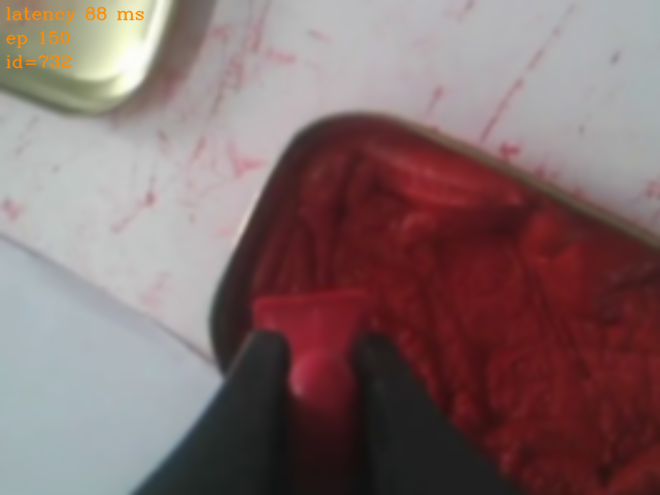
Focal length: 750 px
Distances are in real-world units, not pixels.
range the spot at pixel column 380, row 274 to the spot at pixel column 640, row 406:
66mm
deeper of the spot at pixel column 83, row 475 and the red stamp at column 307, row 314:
the spot at pixel column 83, row 475
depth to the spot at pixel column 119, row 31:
214mm
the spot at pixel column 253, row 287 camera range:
196mm
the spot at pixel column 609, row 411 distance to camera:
178mm
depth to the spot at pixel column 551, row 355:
181mm
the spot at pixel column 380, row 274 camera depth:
190mm
